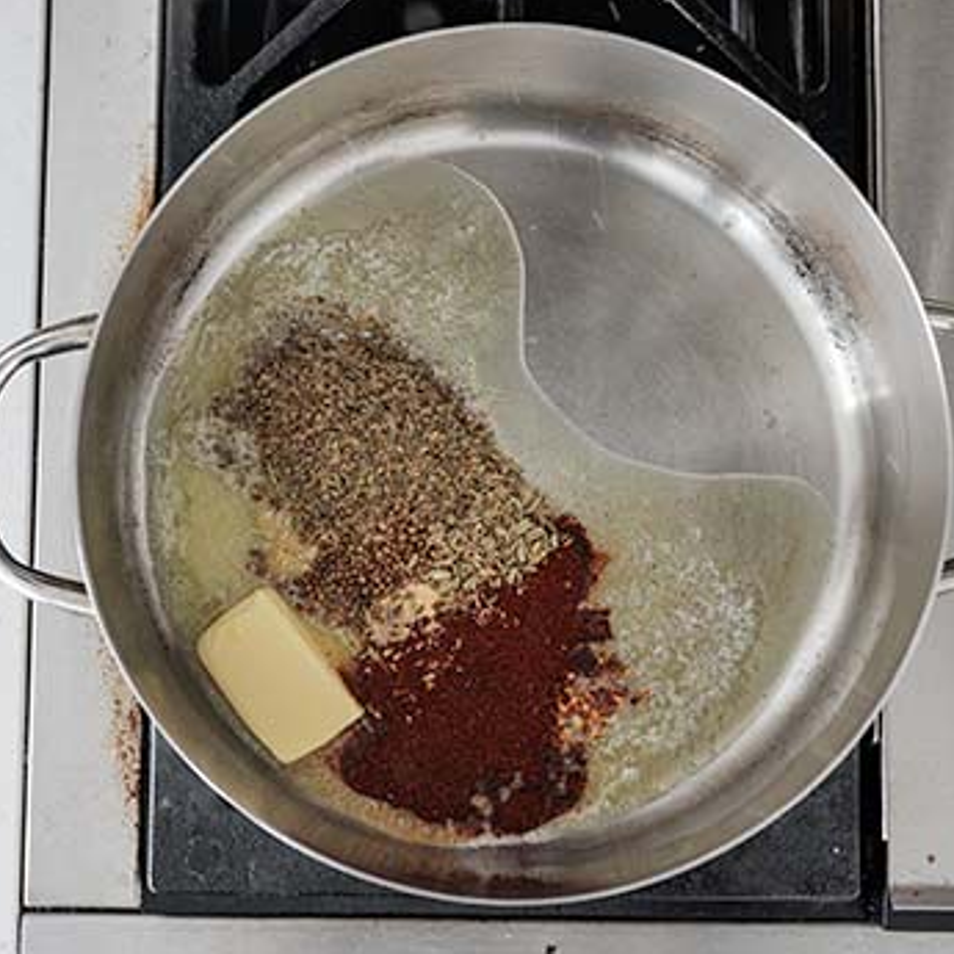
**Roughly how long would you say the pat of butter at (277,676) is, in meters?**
Looks like 0.060 m.

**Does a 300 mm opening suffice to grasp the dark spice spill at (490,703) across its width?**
yes

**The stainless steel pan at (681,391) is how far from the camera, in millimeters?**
It's roughly 949 mm from the lens.

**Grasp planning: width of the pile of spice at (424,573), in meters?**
roughly 0.093 m

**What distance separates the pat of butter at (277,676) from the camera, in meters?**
It's roughly 0.904 m from the lens.

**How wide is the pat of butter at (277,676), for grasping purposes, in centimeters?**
Around 3.8 cm across.

